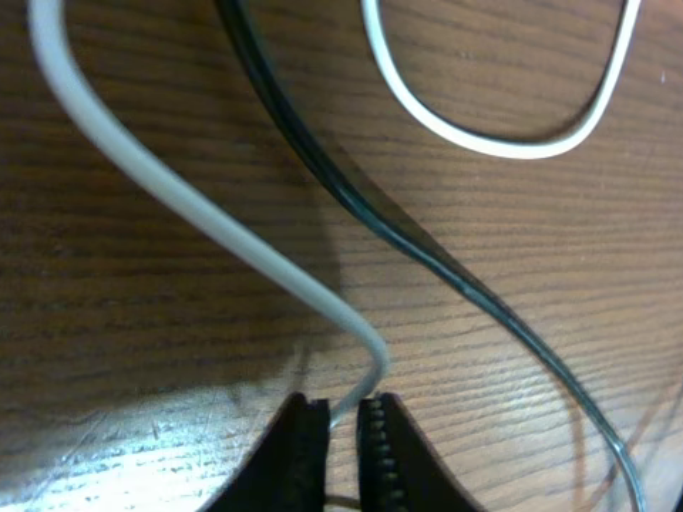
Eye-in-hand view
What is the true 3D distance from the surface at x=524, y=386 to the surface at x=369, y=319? 7.2 cm
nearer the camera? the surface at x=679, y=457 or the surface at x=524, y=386 the surface at x=524, y=386
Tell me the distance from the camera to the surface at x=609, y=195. 15.2 cm
